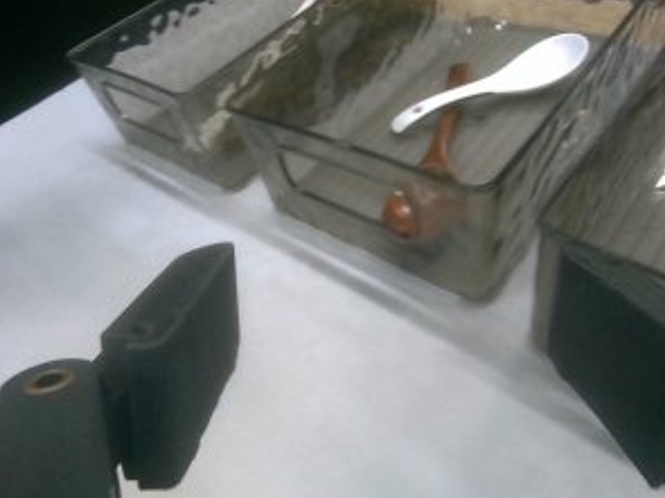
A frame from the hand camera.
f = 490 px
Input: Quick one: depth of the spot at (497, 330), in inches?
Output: 8.7 in
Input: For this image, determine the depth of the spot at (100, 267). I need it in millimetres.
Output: 312 mm
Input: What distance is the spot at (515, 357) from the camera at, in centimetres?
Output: 21.1 cm
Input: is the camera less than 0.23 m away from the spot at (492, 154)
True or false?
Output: False
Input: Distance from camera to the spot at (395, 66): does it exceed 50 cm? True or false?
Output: False
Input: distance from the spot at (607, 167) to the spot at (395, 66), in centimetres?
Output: 20.2 cm
